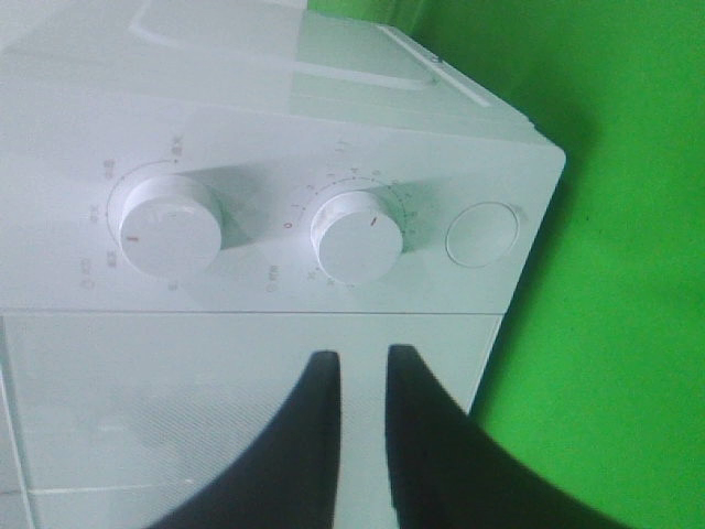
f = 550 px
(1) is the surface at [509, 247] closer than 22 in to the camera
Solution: yes
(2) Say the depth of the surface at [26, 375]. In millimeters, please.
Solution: 251 mm
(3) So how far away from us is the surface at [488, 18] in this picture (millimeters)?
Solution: 397 mm
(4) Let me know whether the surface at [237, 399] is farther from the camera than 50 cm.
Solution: no
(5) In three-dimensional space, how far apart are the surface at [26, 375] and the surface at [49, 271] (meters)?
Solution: 0.059 m
